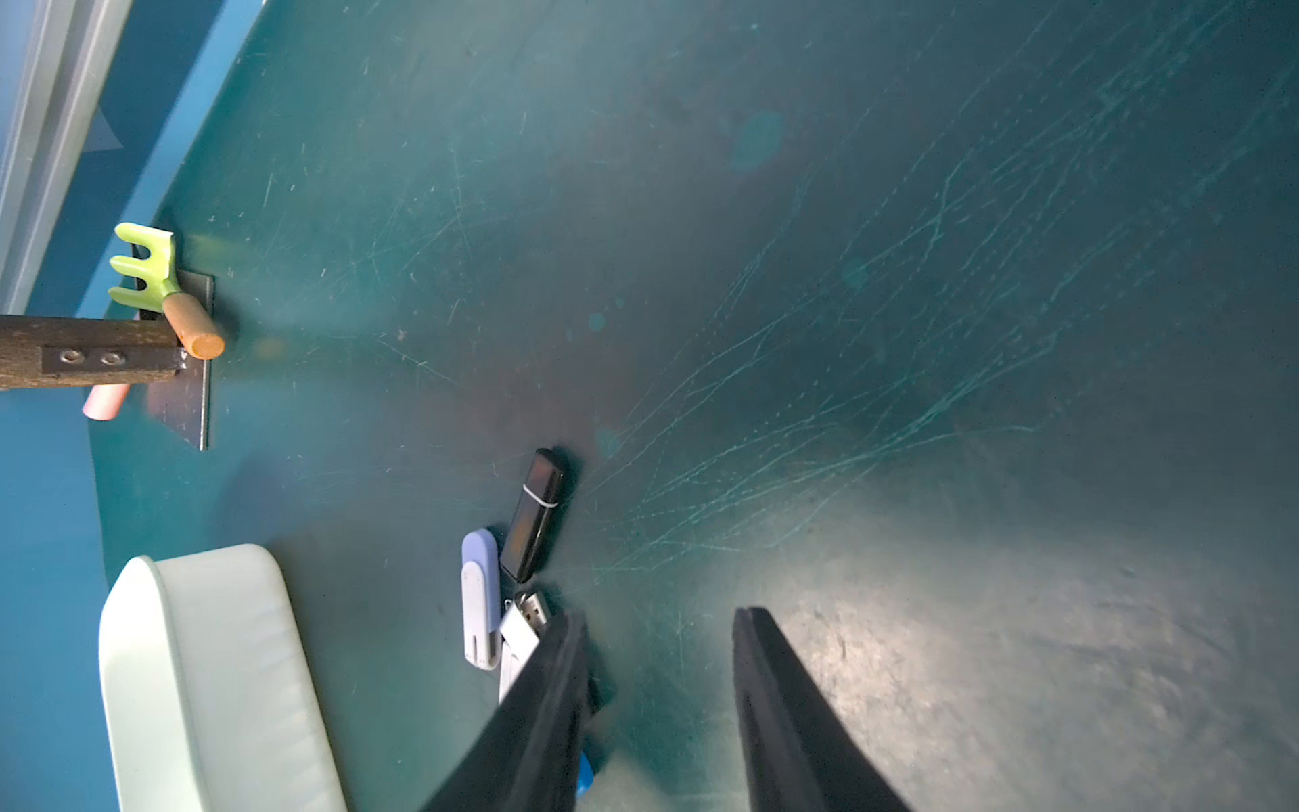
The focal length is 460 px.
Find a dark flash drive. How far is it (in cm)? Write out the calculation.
Position in the image: (543, 483)
Endpoints: (513, 578), (554, 453)
Apparent size = √((554 − 513)² + (578 − 453)²) = 132 px
Actual size ≈ 5.8 cm
Distance from the camera = focal length × actual size ÷ apparent size = 460 × 5.8 ÷ 132 = 20.2 cm
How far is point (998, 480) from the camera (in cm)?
12.4
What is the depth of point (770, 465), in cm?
15.5
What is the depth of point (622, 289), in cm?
18.5
